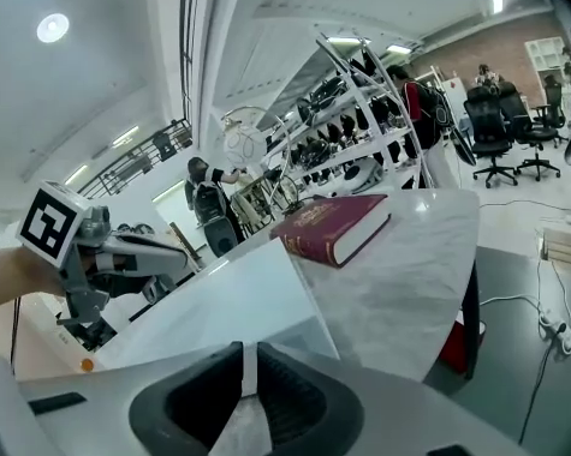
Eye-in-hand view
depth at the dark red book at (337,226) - 0.297 m
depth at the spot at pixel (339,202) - 0.396 m
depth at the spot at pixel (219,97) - 2.470 m
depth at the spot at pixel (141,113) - 5.224 m
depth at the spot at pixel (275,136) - 2.290 m
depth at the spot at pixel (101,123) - 3.952 m
